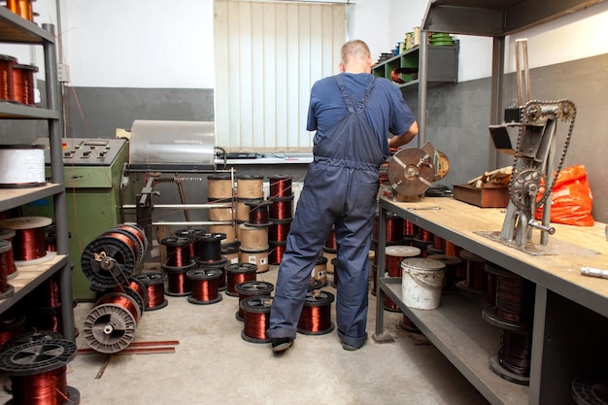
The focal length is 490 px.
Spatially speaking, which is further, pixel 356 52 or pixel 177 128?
pixel 177 128

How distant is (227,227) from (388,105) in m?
2.33

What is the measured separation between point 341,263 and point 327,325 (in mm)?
566

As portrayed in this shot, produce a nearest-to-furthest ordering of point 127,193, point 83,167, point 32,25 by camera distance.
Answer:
point 32,25
point 83,167
point 127,193

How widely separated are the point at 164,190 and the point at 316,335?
344cm

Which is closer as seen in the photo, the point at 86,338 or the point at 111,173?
the point at 86,338

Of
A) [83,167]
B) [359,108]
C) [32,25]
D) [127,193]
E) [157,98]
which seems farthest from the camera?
[157,98]

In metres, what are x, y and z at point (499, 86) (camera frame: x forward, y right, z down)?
(3.55, 1.42, -0.84)

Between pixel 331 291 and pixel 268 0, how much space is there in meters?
3.68

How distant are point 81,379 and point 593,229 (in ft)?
9.09

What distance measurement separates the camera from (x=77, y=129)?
19.1 ft

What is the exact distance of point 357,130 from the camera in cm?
283

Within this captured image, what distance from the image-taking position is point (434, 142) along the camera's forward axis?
4.73 metres

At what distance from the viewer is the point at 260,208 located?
14.9 feet

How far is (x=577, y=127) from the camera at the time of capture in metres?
2.83

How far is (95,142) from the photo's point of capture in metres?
4.10

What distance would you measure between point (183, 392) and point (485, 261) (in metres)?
1.78

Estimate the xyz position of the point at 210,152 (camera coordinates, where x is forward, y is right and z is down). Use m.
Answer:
(4.61, -0.88, -0.47)

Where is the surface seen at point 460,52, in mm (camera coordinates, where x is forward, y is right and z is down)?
(4223, 1352, -1290)

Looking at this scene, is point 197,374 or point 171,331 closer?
point 197,374

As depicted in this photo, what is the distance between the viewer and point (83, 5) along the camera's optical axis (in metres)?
5.64

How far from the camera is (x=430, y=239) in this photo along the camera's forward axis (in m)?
3.75

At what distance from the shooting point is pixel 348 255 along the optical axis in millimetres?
2975
